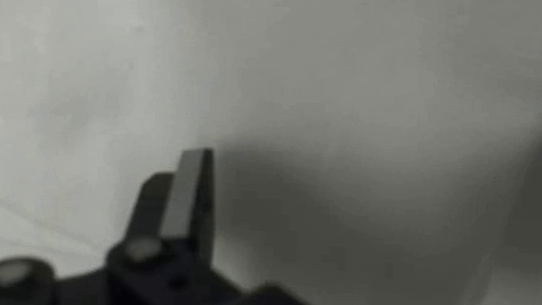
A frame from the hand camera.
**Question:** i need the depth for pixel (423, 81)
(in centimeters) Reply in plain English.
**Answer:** Looking through the camera, pixel (423, 81) is about 13.4 cm away.

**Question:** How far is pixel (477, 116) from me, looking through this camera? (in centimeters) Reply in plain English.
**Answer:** Pixel (477, 116) is at a depth of 13.4 cm.

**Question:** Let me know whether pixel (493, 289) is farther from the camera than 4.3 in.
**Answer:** yes

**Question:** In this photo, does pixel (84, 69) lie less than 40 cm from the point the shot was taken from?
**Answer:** yes

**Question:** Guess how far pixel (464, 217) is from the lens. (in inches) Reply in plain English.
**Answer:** From the lens, pixel (464, 217) is about 5.7 in away.

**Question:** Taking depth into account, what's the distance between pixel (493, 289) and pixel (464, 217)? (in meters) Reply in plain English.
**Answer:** From pixel (493, 289) to pixel (464, 217) it is 0.076 m.

